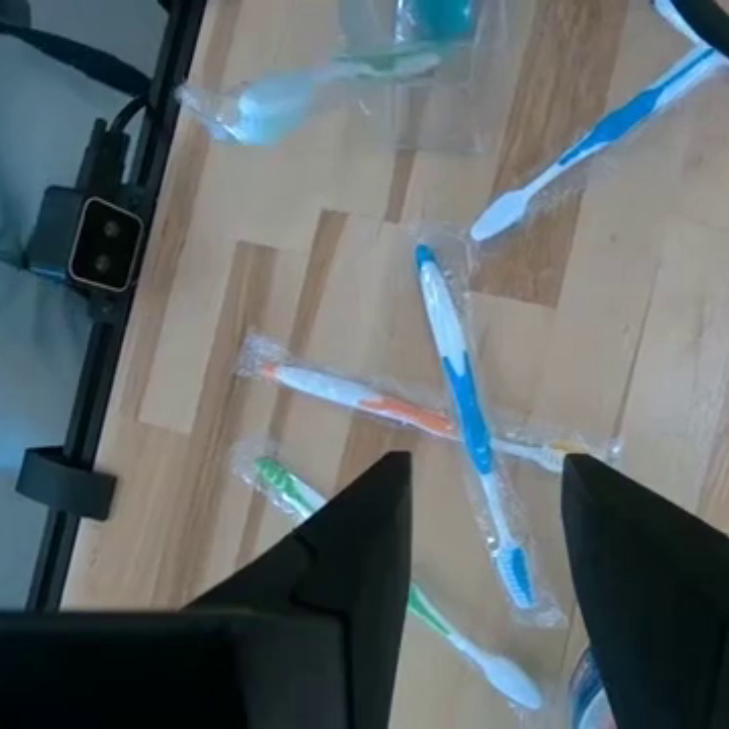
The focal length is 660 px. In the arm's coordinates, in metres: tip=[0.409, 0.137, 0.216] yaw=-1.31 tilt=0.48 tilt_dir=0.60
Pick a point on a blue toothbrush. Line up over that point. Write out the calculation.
Blue toothbrush: pixel (440, 310)
Spot straight below the gripper: (522, 443)
Gap right in the picture ~ -0.040 m
Gap up in the picture ~ 0.066 m
Picture right, in the arm's axes = (cos(yaw), sin(yaw)) = (cos(-1.31), sin(-1.31)) = (0.258, -0.966)
Picture up, in the arm's axes = (-sin(yaw), cos(yaw)) = (0.966, 0.258)
Move = gap right * picture right + gap up * picture up = -0.040 * (0.258, -0.966) + 0.066 * (0.966, 0.258) = (0.053, 0.056) m
Goal = tip + move = (0.409, 0.137) + (0.053, 0.056) = (0.462, 0.193) m
Length of the move = sqrt(0.053**2 + 0.056**2) = 0.077 m
Lined up to begin with (within 0.02 m)? 0.077 >= 0.02, so no
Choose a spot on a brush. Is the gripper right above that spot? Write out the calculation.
Brush: pixel (284, 484)
Spot straight below the gripper: (522, 443)
Gap right in the picture ~ -0.124 m
Gap up in the picture ~ -0.023 m
Picture right, in the arm's axes = (cos(yaw), sin(yaw)) = (cos(-1.31), sin(-1.31)) = (0.258, -0.966)
Picture up, in the arm's axes = (-sin(yaw), cos(yaw)) = (0.966, 0.258)
Move = gap right * picture right + gap up * picture up = -0.124 * (0.258, -0.966) + (-0.023) * (0.966, 0.258) = (-0.054, 0.114) m
Goal = tip + move = (0.409, 0.137) + (-0.054, 0.114) = (0.355, 0.251) m
Length of the move = sqrt((-0.054)**2 + 0.114**2) = 0.126 m
Lined up (within 0.02 m)? 0.126 >= 0.02, so no
